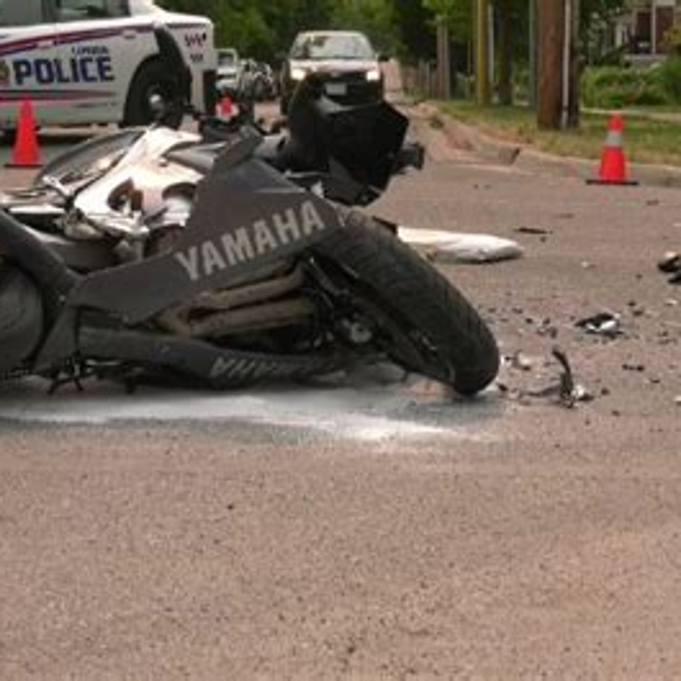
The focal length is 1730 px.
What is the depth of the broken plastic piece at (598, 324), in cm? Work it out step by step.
Edges: (575, 322), (622, 330)
Real size ≈ 22.4 cm
Size in the image = √((622 − 575)² + (330 − 322)²) = 48 px
Distance from the camera = focal length × real size ÷ size in the image = 1730 × 22.4 ÷ 48 = 807.3 cm
